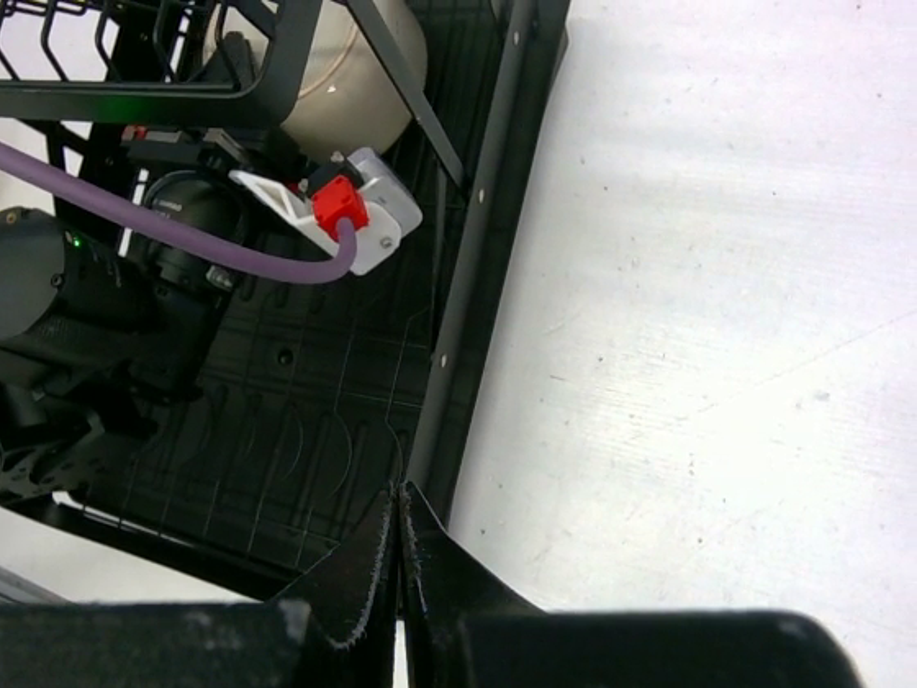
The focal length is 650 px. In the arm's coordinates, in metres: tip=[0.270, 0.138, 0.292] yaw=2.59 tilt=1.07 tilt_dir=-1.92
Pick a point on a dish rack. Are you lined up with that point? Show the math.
Dish rack: pixel (339, 385)
Where the gripper would land, going straight down: (559, 497)
Error right in the image ≈ -0.142 m
Error up in the image ≈ 0.077 m
Image right, in the arm's axes = (cos(yaw), sin(yaw)) = (cos(2.59), sin(2.59)) = (-0.852, 0.524)
Image up, in the arm's axes = (-sin(yaw), cos(yaw)) = (-0.524, -0.852)
Move = error right * image right + error up * image up = -0.142 * (-0.852, 0.524) + 0.077 * (-0.524, -0.852) = (0.081, -0.140) m
Goal = tip + move = (0.270, 0.138) + (0.081, -0.140) = (0.351, -0.002) m
Length of the move = sqrt(0.081^2 + (-0.140)^2) = 0.162 m
Lined up (within 0.02 m)? 0.162 >= 0.02, so no
